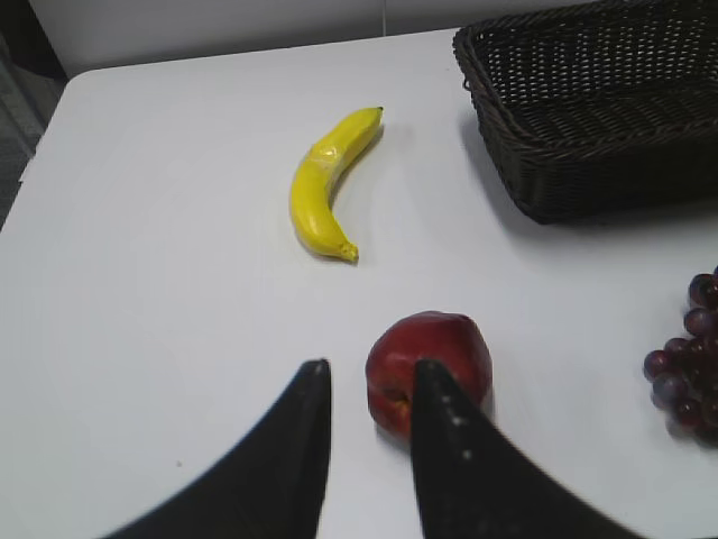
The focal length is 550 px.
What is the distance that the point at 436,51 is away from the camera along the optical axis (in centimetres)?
61.7

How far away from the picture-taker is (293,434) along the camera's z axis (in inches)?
3.37

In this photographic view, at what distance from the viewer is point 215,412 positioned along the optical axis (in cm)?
35.5

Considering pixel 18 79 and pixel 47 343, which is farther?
pixel 18 79

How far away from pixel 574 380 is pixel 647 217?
16.1 cm

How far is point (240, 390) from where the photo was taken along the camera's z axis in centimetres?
36.4

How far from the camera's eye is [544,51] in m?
0.496

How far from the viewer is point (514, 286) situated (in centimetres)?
39.8

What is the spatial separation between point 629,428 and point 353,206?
0.258 metres

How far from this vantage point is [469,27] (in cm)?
47.2

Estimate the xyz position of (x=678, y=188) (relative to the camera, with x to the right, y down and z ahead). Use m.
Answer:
(0.237, -0.047, 0.414)

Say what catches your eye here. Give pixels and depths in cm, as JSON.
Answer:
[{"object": "fruit", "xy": [435, 336], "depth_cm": 30.5}, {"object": "basket", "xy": [607, 113], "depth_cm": 50.9}]

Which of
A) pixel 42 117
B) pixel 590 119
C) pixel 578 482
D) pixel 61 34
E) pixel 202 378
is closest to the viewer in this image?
pixel 578 482

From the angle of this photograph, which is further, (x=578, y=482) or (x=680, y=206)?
(x=680, y=206)

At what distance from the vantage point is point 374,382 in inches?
12.26

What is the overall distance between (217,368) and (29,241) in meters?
0.220

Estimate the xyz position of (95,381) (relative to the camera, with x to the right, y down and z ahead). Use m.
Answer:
(-0.178, 0.088, 0.376)

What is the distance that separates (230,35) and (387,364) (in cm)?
49.5
